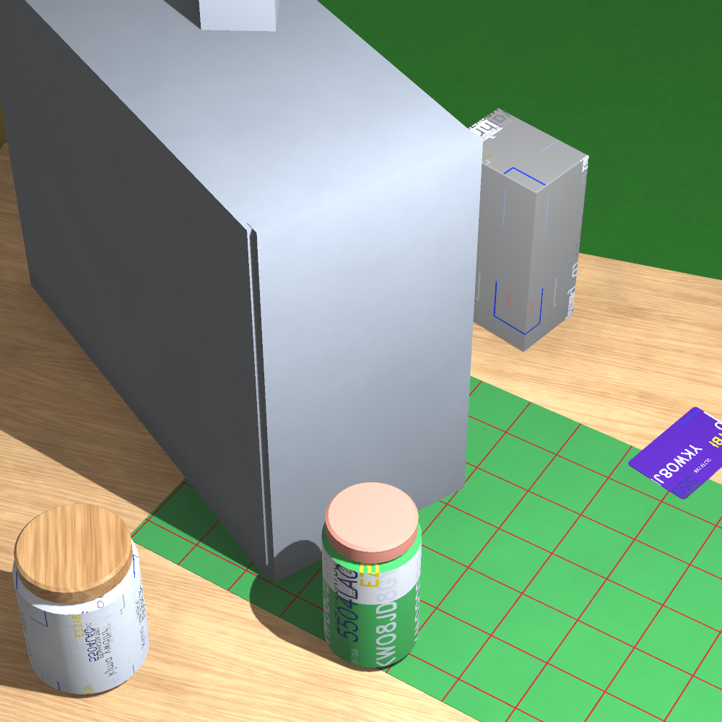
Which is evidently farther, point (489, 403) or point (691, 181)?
point (691, 181)

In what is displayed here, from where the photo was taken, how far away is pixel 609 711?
1.227 metres

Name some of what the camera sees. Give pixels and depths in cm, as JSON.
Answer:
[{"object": "box", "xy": [526, 229], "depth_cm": 140.0}, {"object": "card", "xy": [683, 453], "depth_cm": 139.9}]

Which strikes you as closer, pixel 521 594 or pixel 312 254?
pixel 312 254

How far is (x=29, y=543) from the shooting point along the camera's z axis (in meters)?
1.191

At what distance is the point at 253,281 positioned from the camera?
1119mm

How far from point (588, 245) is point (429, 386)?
4.427ft

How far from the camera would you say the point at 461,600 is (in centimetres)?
129.7

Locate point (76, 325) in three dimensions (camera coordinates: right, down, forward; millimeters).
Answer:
(-228, -28, 1474)

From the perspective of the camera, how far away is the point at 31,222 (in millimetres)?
1470

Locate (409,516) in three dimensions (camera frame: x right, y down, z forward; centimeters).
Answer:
(3.1, 10.1, 118.7)

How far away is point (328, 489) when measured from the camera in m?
1.279

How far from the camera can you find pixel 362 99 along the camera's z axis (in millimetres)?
1186

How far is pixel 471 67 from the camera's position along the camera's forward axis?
2.903m

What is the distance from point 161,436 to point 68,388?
0.106 m

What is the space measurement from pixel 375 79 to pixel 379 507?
0.919 ft

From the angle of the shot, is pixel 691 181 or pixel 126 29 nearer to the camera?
pixel 126 29

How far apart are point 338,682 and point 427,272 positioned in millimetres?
286
